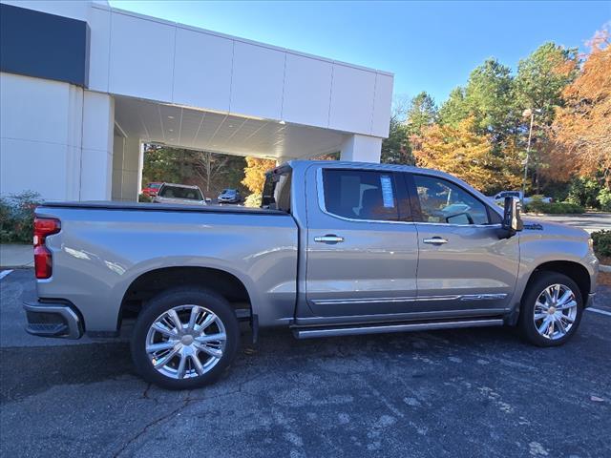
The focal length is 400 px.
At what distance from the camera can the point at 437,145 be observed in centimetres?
3159

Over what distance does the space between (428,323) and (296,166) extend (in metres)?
2.00

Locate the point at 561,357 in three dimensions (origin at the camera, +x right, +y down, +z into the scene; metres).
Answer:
(2.63, 1.32, 4.12)

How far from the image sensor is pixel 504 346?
4.35m

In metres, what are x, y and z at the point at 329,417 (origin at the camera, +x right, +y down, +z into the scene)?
(0.18, 1.37, 2.91)

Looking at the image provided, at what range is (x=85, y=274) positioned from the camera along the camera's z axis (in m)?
2.96

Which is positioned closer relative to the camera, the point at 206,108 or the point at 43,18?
the point at 43,18

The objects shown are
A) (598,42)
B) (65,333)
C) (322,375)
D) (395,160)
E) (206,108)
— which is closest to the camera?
(65,333)

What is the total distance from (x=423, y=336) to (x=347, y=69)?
11554mm

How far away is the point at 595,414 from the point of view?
3.07 m

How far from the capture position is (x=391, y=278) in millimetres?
3699

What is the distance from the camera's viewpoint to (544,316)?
4.32m

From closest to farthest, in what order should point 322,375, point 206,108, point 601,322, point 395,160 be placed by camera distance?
1. point 322,375
2. point 601,322
3. point 206,108
4. point 395,160

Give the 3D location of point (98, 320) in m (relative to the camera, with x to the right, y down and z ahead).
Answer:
(-1.56, 0.69, 3.03)

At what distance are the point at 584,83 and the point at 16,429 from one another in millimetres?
11476

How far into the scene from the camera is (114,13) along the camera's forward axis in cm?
1127

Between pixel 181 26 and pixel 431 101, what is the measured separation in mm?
57836

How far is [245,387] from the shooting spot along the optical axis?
3.30 m

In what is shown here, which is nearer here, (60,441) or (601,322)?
(60,441)

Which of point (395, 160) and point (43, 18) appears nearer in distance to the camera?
point (43, 18)

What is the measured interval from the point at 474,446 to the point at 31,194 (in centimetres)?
1149

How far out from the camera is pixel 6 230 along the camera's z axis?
31.4 ft

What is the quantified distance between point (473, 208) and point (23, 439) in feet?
13.6
